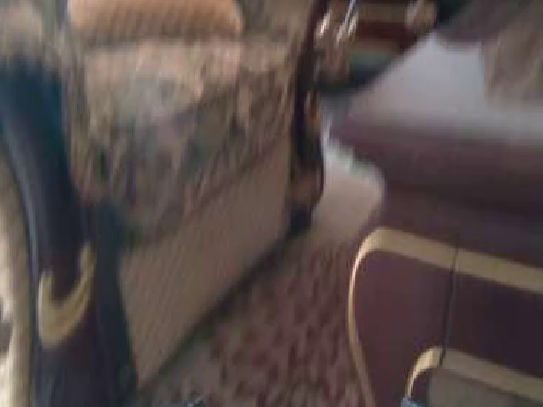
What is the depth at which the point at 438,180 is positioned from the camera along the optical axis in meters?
0.43

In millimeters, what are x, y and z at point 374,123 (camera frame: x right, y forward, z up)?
(96, 444, 56)

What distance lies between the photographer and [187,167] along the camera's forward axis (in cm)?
76.7

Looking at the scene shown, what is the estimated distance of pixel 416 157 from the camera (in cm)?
42.8

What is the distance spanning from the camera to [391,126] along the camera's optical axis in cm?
43.5

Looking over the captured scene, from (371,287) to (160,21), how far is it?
71.7 cm

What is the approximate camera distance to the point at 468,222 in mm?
439

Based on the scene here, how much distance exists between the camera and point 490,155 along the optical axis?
0.39 meters

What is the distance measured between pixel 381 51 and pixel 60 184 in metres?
1.43

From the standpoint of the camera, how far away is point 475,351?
47.8 cm

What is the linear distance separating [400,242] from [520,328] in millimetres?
131

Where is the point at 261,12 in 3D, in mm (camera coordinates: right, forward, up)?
(-24, 1159, 342)

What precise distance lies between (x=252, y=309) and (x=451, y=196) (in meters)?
0.70

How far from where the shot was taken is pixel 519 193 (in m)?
0.39

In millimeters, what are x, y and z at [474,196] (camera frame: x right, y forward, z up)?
(183, 421, 5)

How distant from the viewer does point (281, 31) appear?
1118mm

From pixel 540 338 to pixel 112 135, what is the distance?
542 millimetres
